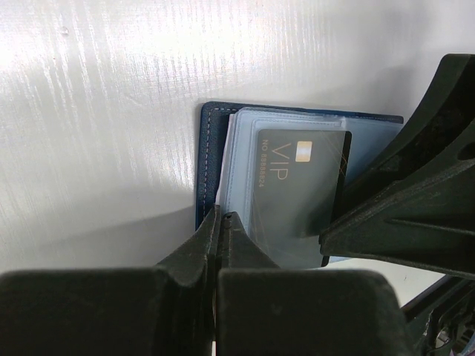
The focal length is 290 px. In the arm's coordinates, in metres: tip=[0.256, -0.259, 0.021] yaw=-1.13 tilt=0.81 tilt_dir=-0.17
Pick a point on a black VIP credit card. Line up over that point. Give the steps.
Black VIP credit card: pixel (300, 163)
Where the gripper would land: (221, 214)
Gap right in the picture ≈ 0.038 m
Gap up in the picture ≈ 0.027 m
Picture right, in the arm's axes = (cos(yaw), sin(yaw)) = (cos(-1.13), sin(-1.13)) = (0.427, -0.904)
Picture up, in the arm's axes = (-sin(yaw), cos(yaw)) = (0.904, 0.427)
Move = gap right * picture right + gap up * picture up = 0.038 * (0.427, -0.904) + 0.027 * (0.904, 0.427) = (0.041, -0.023) m
Target = tip + move = (0.256, -0.259) + (0.041, -0.023) = (0.297, -0.282) m
Distance to move = sqrt(0.041^2 + (-0.023)^2) = 0.047 m
Lined up before the move (within 0.02 m)? 0.047 >= 0.02, so no
